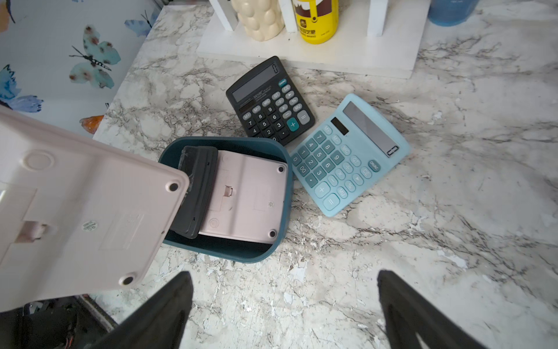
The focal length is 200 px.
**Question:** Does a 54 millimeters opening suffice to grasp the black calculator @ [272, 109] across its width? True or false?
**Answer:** false

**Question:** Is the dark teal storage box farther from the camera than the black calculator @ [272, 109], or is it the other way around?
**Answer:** Of the dark teal storage box and the black calculator @ [272, 109], the one with the larger depth is the black calculator.

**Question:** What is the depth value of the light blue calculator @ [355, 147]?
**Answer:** The light blue calculator @ [355, 147] lies at roughly 292 millimeters from the camera.

